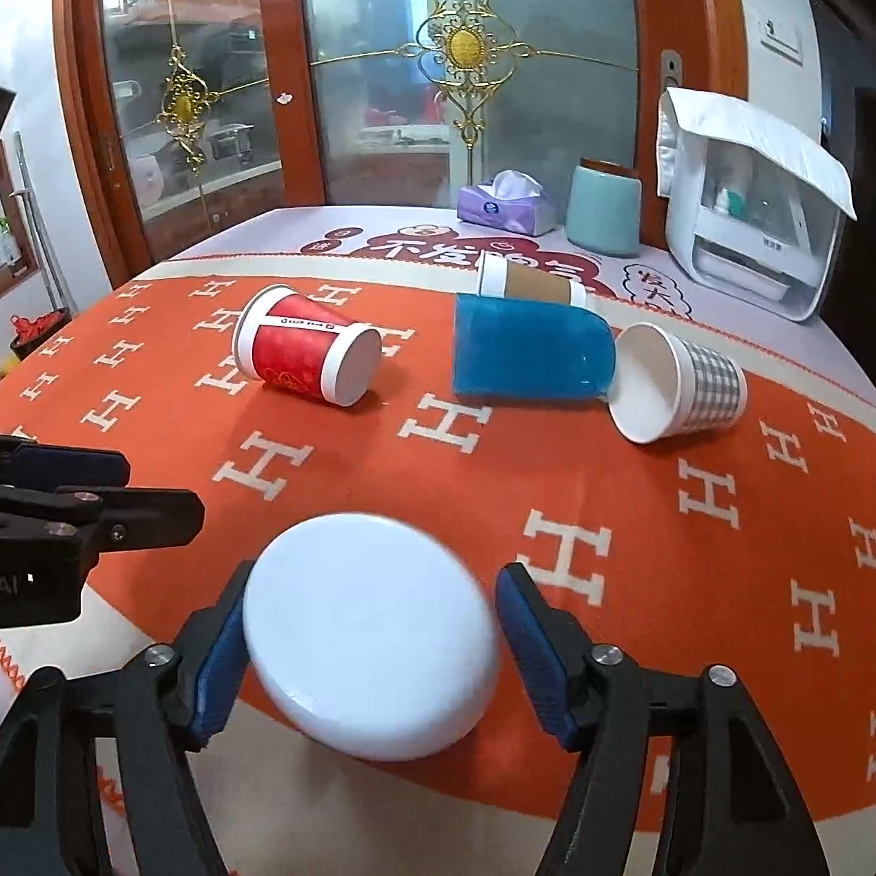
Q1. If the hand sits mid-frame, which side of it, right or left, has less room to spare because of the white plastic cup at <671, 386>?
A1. right

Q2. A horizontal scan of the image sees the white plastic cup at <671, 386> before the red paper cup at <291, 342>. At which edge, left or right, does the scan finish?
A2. left

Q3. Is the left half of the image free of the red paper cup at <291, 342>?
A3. no

